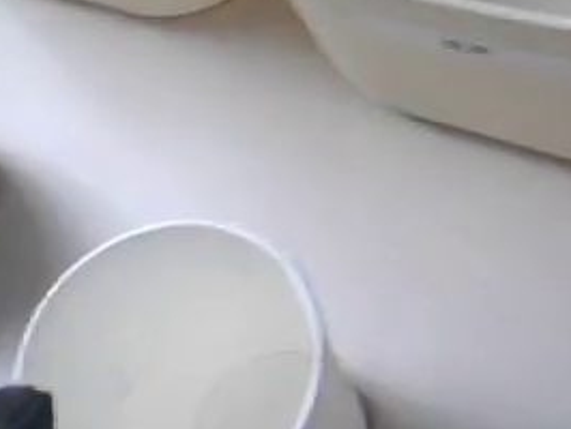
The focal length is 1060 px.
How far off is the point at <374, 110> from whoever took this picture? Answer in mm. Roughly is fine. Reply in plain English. Somewhere near 344mm.
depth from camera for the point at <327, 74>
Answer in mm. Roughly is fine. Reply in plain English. Estimated at 356mm.
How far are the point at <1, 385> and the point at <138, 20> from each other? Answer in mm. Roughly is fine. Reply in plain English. Around 140mm, point to point.
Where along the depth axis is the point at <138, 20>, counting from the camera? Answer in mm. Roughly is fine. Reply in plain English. 393mm, roughly.
